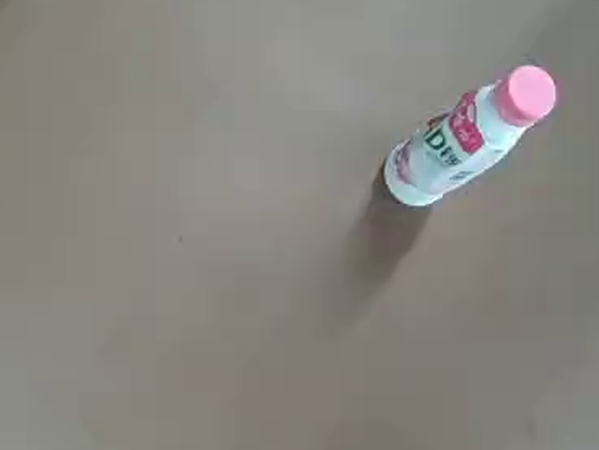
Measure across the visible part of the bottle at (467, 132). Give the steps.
Actual size: about 5.8 cm
Edges: (451, 110), (493, 166)
Apparent size = sqrt((493 - 451)^2 + (166 - 110)^2) = 70 px
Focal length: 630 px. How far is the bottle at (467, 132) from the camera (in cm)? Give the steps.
Depth = focal length * actual size / apparent size = 630 * 5.8 / 70 = 52.2 cm
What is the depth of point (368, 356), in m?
0.610
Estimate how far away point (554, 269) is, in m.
0.665
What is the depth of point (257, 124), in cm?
61.6
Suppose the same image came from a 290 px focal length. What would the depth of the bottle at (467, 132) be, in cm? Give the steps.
Depth = focal length * actual size / apparent size = 290 * 5.8 / 70 = 24.0 cm
